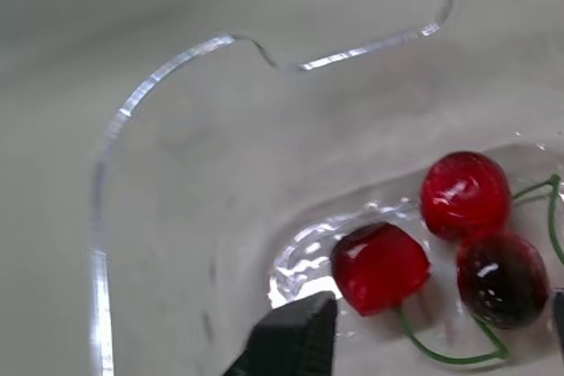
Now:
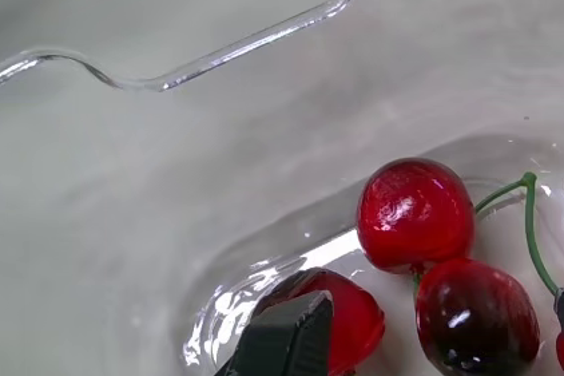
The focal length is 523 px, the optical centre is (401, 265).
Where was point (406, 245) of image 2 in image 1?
[455, 215]
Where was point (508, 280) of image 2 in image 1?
[530, 248]
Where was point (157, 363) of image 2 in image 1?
[245, 284]
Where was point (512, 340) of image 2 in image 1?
[528, 290]
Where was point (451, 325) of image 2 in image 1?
[483, 273]
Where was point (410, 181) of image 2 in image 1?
[465, 168]
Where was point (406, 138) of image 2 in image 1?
[464, 138]
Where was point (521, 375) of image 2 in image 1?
[533, 319]
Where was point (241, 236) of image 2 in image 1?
[323, 196]
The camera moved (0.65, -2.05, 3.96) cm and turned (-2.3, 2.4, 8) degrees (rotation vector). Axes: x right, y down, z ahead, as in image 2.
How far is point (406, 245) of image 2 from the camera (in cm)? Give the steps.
Same point in image 1: (455, 215)
Lens distortion: small
Corrected for the turn = (455, 215) rotated by (2.3, -2.4, -8) degrees = (424, 188)
Disparity in y = 188 − 245 = -57 px
Pixels from centre = 188 − 265 = -77 px
Depth = (focal length × move down − pixels from centre × move ahead) ÷ disparity = (523 × (-2.05) − (-77) × 3.96) ÷ (-57) = (-1072.15 − (-304.92)) ÷ (-57) = -767.23 ÷ (-57) = 13.5 cm
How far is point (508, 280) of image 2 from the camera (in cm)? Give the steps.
Same point in image 1: (530, 248)
Lens distortion: small
Corrected for the turn = (530, 248) rotated by (2.3, -2.4, -8) degrees = (502, 211)
Disparity in y = 211 − 280 = -69 px
Pixels from centre = 211 − 265 = -54 px
Depth = (focal length × move down − pixels from centre × move ahead) ÷ disparity = (523 × (-2.05) − (-54) × 3.96) ÷ (-69) = (-1072.15 − (-213.84)) ÷ (-69) = -858.31 ÷ (-69) = 12.4 cm
